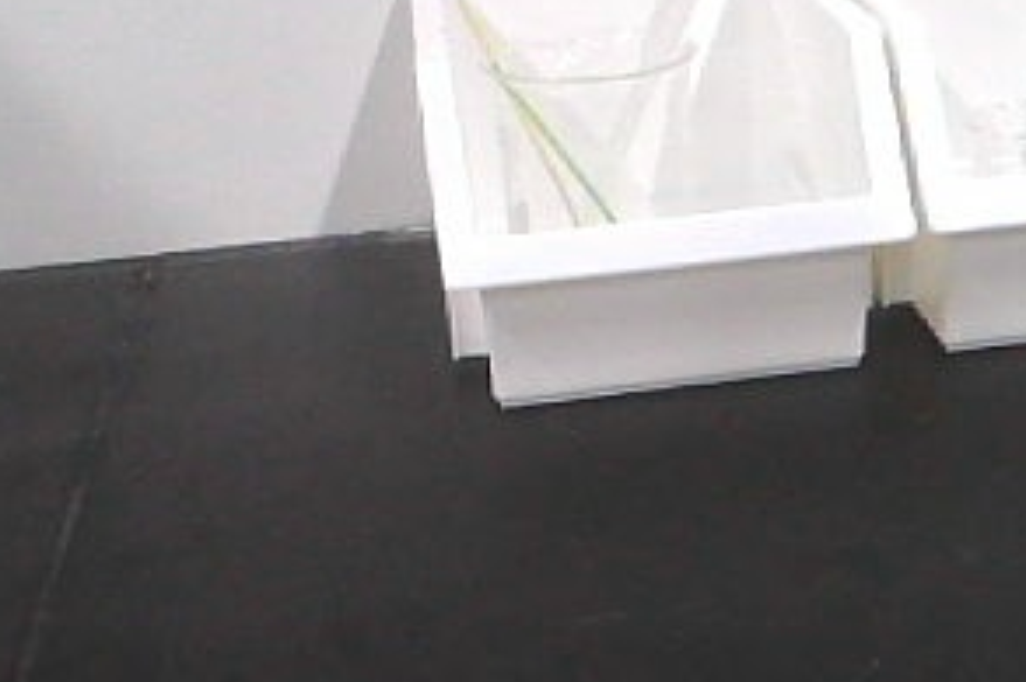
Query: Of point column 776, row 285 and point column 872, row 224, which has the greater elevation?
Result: point column 872, row 224
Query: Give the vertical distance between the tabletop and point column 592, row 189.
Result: 5.4 centimeters
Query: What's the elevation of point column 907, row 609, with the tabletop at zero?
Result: 0.0 centimeters
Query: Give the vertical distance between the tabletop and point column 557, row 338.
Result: 2.5 centimeters
